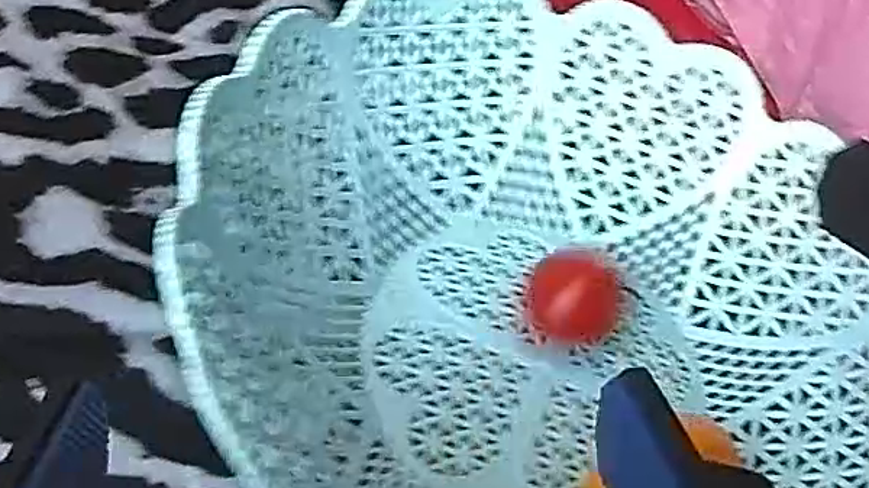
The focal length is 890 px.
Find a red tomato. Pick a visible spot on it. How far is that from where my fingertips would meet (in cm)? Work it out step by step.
Where the fingertips would meet: pixel (348, 386), depth ≈ 13.1 cm
Red tomato: pixel (574, 299), depth ≈ 23.0 cm
Forward = object depth − fingertip depth = 23.0 − 13.1 = 9.9 cm
Right of the fingertips ≈ 6.0 cm
Down from the fingertips ≈ 0.4 cm
Straight-line distance = √(forward² + right² + down²) = √(9.9² + 6.0² + 0.4²) = 11.6 cm
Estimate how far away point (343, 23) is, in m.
0.255
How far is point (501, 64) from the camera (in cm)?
28.5
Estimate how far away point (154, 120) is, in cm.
28.1
